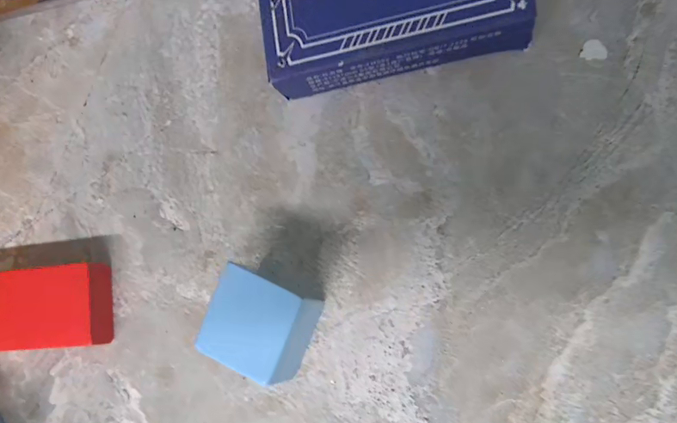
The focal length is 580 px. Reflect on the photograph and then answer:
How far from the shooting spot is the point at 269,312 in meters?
0.19

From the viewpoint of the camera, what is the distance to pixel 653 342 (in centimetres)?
18.9

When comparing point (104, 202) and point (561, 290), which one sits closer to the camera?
point (561, 290)

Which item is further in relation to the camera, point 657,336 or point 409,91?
point 409,91

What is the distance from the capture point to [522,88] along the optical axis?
21.2 cm

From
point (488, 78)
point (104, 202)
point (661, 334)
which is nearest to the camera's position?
point (661, 334)

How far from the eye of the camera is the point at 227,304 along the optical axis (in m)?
0.19

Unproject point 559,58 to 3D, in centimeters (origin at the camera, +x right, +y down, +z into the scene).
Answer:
(7.6, -4.7, 21.1)

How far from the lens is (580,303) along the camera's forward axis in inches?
7.71

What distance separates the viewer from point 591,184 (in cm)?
20.2

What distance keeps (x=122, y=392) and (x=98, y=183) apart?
0.08m

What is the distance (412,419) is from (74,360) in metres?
0.14

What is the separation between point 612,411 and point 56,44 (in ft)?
0.82

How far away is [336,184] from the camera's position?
21.9cm

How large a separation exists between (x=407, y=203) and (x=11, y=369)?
0.571 feet

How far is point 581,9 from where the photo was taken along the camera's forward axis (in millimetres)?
213

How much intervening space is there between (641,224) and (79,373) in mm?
215

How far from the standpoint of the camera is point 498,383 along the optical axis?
0.644 feet

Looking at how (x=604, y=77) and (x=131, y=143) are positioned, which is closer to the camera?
(x=604, y=77)

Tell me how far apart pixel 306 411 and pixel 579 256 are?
0.11m

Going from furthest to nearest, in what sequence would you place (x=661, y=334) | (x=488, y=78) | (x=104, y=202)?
(x=104, y=202)
(x=488, y=78)
(x=661, y=334)

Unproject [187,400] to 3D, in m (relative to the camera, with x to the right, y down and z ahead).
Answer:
(-0.058, 0.069, 0.216)

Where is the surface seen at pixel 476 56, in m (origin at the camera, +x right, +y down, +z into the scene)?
(0.049, -0.049, 0.217)
